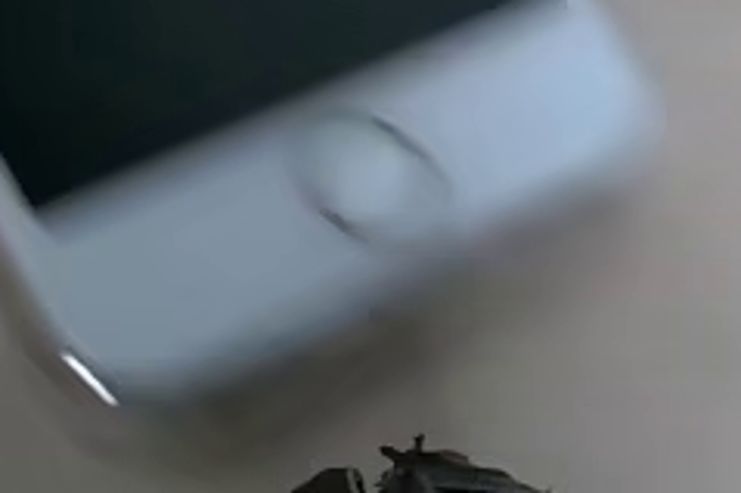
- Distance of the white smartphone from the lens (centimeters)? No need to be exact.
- Maybe 11cm.
